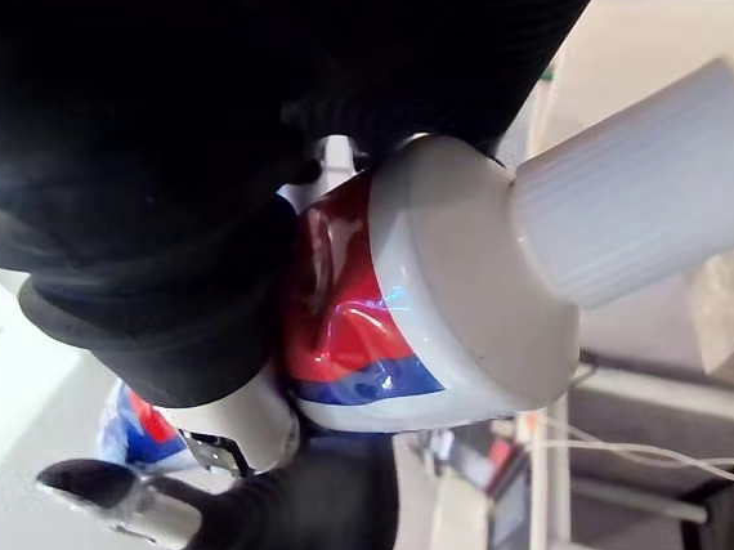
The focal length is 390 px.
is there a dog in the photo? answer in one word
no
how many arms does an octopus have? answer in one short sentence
an octopus has eight arms.
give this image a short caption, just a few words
close-up from a robot gripper
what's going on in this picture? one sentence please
a white bottle with a red and blue label is seen up close beside black gripper parts, with a cluttered room blurred behind it.
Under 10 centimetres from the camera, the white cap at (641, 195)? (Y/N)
Y
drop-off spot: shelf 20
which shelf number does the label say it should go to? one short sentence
it should go to shelf 20.
